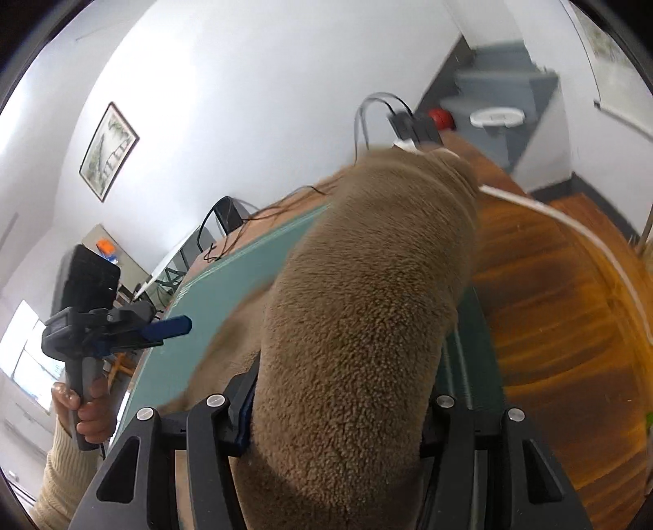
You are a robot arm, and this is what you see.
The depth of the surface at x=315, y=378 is 7.0 cm.
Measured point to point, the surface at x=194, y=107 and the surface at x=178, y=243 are 151.8 cm apart.
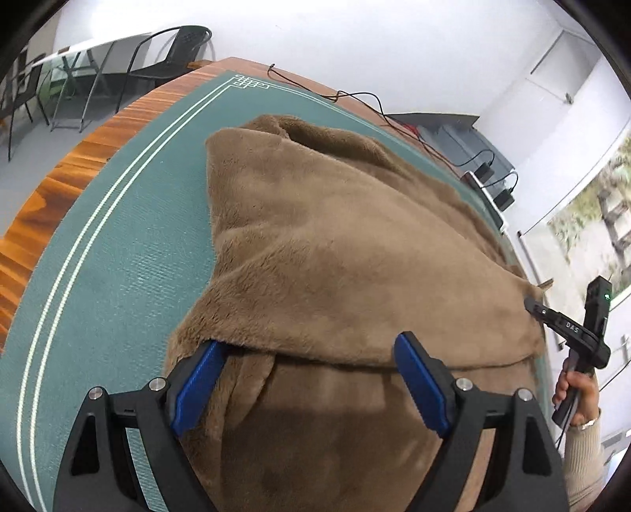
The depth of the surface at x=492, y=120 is 140.3 cm.
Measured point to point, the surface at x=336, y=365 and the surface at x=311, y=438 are 4.5 cm apart.
